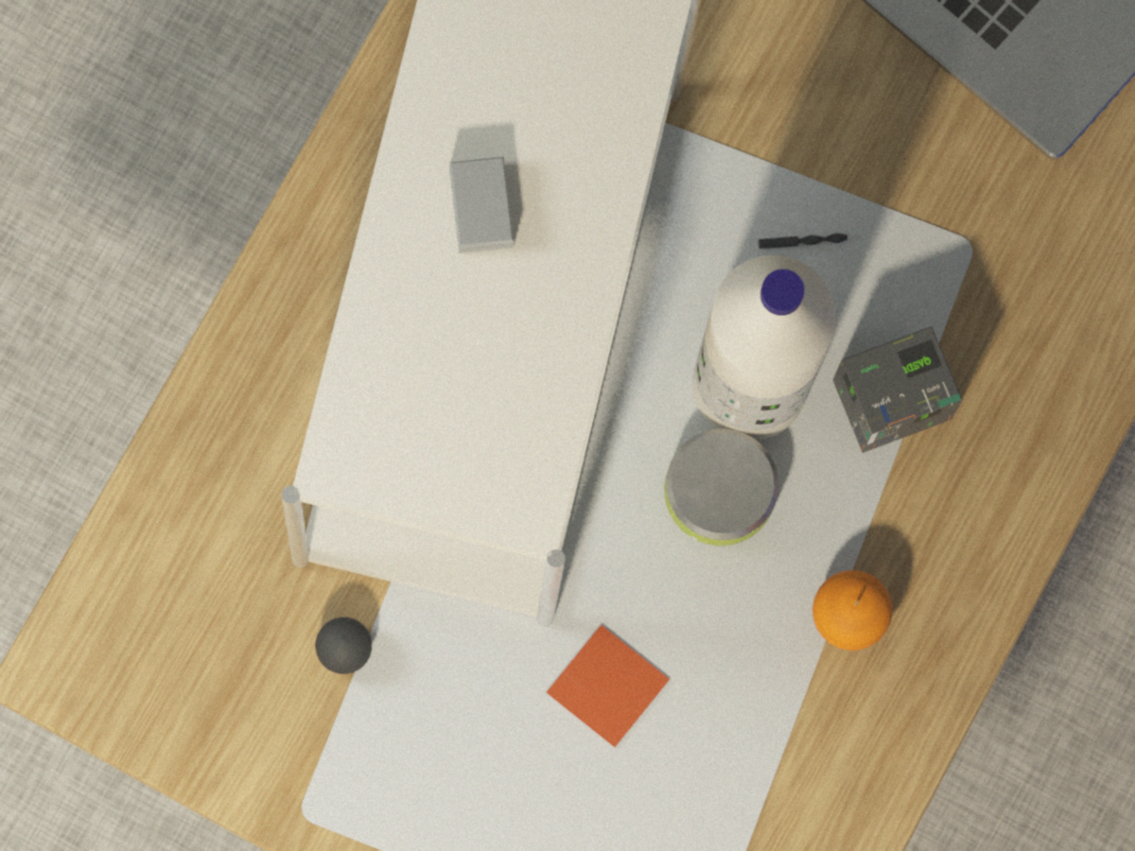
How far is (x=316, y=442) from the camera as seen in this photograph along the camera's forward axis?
306.5 cm

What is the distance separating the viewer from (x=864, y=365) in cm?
328.5

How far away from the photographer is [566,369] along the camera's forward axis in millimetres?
3081

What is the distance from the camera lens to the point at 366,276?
309.0 centimetres

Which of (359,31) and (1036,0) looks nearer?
(1036,0)

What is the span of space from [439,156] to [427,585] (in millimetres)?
363

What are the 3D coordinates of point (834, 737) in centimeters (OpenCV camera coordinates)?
(20.0, 23.4, 330.3)

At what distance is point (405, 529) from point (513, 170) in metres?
0.334

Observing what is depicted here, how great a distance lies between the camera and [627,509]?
3331 millimetres

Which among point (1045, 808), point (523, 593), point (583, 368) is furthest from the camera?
point (1045, 808)

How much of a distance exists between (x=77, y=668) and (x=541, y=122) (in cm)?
55.7

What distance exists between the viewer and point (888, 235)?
3381mm

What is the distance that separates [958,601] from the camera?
3327mm

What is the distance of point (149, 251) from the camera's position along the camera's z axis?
13.315 feet

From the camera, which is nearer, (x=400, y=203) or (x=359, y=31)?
(x=400, y=203)

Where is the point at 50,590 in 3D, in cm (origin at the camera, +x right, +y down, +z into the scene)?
(-38.8, 12.4, 330.5)

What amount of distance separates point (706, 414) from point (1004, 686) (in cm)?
77.2
